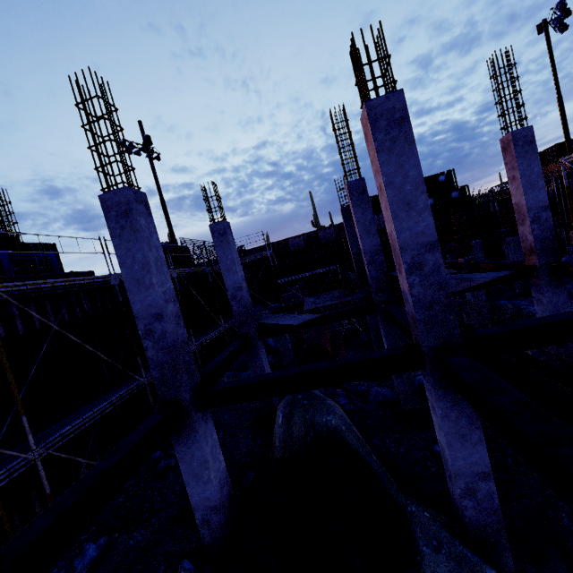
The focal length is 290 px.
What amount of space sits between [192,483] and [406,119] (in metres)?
7.65

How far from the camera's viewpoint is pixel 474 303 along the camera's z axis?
13.9 metres

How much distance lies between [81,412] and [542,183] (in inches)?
610

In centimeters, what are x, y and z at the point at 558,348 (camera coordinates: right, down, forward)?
(857, 196, 903)

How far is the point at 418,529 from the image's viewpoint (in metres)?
5.23

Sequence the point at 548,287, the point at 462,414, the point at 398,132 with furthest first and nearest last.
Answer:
1. the point at 548,287
2. the point at 462,414
3. the point at 398,132

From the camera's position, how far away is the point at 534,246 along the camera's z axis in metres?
8.84

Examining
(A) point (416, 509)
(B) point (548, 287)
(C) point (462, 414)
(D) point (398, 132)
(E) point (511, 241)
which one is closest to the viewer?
(D) point (398, 132)

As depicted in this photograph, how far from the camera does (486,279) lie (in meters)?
8.66

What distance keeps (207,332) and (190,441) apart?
12.6 metres

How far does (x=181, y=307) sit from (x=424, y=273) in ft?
50.0

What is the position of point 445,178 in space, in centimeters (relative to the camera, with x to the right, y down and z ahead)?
(1990, -1351, 3588)

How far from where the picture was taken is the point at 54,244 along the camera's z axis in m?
22.4

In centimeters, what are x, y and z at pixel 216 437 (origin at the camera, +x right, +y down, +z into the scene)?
(-151, 324, 616)

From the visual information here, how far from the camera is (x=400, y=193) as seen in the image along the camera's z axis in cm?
461

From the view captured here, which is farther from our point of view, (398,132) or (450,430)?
(450,430)

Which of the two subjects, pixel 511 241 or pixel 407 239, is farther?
pixel 511 241

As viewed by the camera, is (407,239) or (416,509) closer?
(407,239)

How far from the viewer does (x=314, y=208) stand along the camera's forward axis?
4731cm

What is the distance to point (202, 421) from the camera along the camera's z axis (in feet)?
19.1

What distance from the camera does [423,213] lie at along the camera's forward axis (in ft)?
15.0

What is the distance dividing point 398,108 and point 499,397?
4243mm

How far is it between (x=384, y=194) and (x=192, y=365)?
4941 mm
